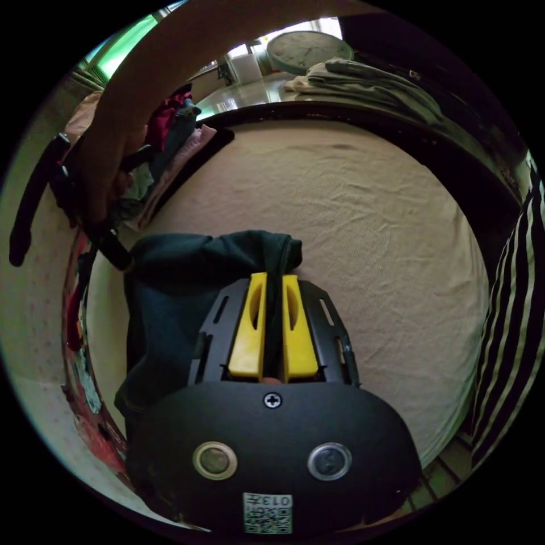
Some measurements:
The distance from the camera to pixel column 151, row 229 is thirty-one centimetres.
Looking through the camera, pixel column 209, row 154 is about thirty-two centimetres away.
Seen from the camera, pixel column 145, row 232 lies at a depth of thirty-two centimetres.
